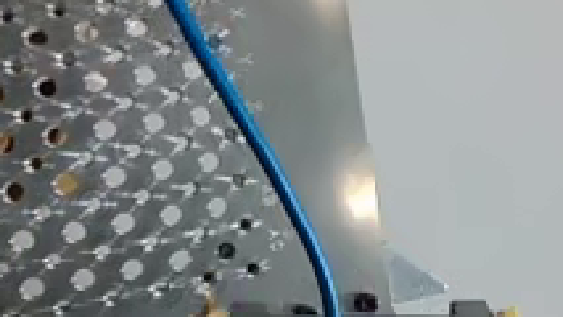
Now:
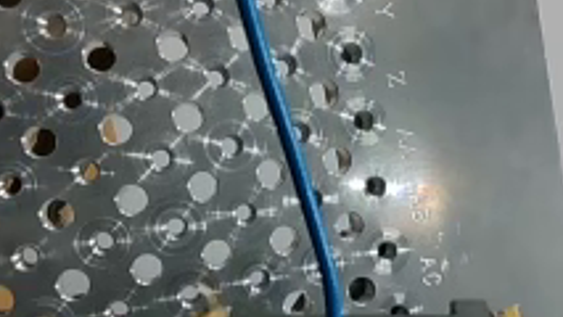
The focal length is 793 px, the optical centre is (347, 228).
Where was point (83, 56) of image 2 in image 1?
[34, 87]
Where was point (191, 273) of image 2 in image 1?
[106, 236]
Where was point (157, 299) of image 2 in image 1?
[79, 252]
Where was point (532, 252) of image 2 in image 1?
[350, 229]
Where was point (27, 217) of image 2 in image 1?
out of view
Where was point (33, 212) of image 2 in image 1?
out of view
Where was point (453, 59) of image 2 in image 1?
[294, 94]
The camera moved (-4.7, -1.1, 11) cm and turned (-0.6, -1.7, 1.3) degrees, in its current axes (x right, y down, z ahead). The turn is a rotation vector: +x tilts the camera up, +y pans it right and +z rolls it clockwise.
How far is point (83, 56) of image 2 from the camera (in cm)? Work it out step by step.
Match in image 1: (34, 87)
Lens distortion: small
With the camera's turn undone = (34, 87) rotated by (0.6, 1.7, -1.3) degrees = (57, 87)
Disparity in y = 87 - 56 = 31 px
Pixels from centre = 87 - 228 = -141 px
Depth = (focal length × move down - pixels from centre × move ahead) / disparity = (793 × (-1.1) - (-141) × 11) / 31 = (-872.3 - (-1551)) / 31 = 678.7 / 31 = 21.9 cm
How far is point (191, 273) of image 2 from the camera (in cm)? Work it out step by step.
Match in image 1: (106, 236)
Lens distortion: small
With the camera's turn undone = (106, 236) rotated by (0.6, 1.7, -1.3) degrees = (132, 233)
Disparity in x = 132 - 191 = -59 px
Pixels from centre = 132 - 347 = -215 px
Depth = (focal length × move right - pixels from centre × move ahead) / disparity = (793 × (-4.7) - (-215) × 11) / (-59) = (-3727.1 - (-2365)) / (-59) = -1362.1 / (-59) = 23.1 cm
